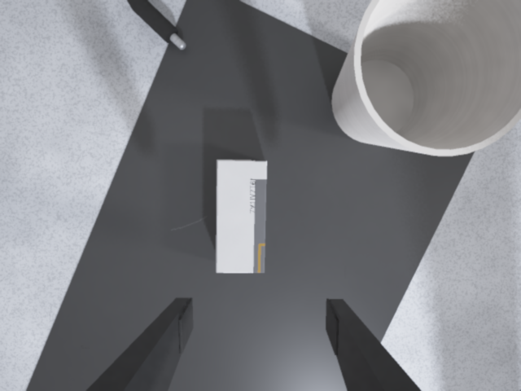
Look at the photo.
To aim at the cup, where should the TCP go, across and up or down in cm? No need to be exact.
Lining the jaws up with the cup requires a translation of 11 centimeters right and 14 centimeters up.
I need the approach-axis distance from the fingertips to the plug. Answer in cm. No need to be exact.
Only counting the approach direction, the plug is forward of the fingertip plane by 6 centimeters.
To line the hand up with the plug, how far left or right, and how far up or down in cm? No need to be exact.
To point right at the plug, I need to shift 7 centimeters left and 18 centimeters up.
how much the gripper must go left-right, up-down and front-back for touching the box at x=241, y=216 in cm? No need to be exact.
Along the gripper's own axes, the box is offset from the fingertips by 1 centimeter left, 5 centimeters up and 4 centimeters forward.
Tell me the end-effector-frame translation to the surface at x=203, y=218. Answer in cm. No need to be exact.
The hand-frame displacement from the fingertips to the surface at x=203, y=218 is 4 centimeters left, 4 centimeters up and 6 centimeters forward.
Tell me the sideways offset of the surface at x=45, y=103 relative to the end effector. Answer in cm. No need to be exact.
To be in line with the surface at x=45, y=103, the fingertips should slide 15 centimeters left.
